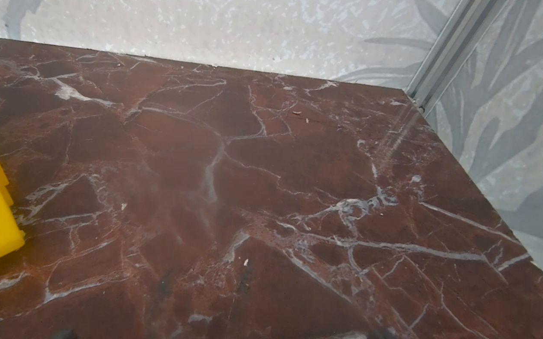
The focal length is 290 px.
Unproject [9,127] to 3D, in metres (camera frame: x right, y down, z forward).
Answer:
(-0.244, -0.037, 0.232)

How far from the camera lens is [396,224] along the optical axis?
27.8cm

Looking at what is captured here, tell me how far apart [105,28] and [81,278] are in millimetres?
348

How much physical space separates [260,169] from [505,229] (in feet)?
0.77

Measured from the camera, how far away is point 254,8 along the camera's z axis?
40.2 centimetres

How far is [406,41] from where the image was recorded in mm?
467

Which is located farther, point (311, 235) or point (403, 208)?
point (403, 208)

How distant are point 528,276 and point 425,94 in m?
0.29

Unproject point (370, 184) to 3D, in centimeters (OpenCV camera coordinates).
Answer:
(9.3, 1.4, 30.6)

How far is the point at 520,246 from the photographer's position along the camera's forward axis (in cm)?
30.0

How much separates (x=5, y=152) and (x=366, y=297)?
311 millimetres

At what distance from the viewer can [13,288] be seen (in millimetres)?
152

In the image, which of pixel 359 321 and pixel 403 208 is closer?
pixel 359 321

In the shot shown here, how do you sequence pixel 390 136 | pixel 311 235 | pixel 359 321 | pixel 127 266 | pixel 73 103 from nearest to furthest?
pixel 127 266
pixel 359 321
pixel 311 235
pixel 73 103
pixel 390 136

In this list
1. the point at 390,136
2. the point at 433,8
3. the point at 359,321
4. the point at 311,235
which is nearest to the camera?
the point at 359,321

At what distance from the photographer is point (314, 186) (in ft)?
0.93

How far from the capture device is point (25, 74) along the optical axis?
0.29m

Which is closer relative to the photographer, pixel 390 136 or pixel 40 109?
pixel 40 109

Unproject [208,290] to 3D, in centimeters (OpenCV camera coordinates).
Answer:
(-4.3, 7.6, 18.8)

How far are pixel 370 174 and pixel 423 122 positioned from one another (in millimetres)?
151

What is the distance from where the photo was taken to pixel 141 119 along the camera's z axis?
285 mm

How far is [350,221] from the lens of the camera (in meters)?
0.27

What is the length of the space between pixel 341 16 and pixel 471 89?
0.20 meters
